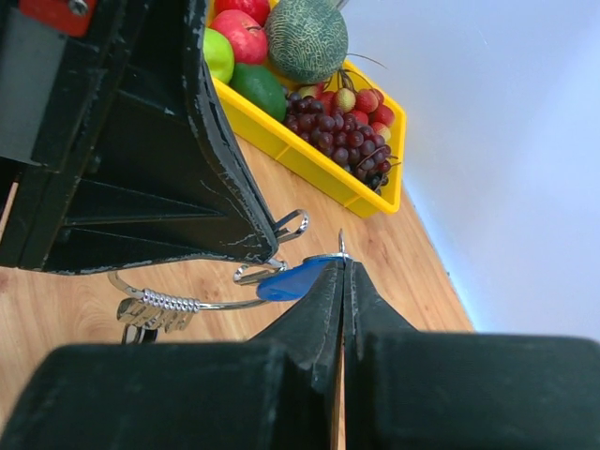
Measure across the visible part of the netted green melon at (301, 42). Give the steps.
Actual span ~ 10.9 cm
Endpoints: (268, 42), (347, 42)
Apparent span = 347 - 268 = 79 px
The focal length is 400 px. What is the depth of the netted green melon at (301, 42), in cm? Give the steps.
Distance = focal length * actual span / apparent span = 400 * 10.9 / 79 = 55.2 cm
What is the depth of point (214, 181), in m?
0.12
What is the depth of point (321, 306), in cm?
9.9
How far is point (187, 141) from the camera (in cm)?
10.5
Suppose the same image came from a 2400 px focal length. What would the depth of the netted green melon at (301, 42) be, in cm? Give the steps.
Distance = focal length * actual span / apparent span = 2400 * 10.9 / 79 = 331.1 cm
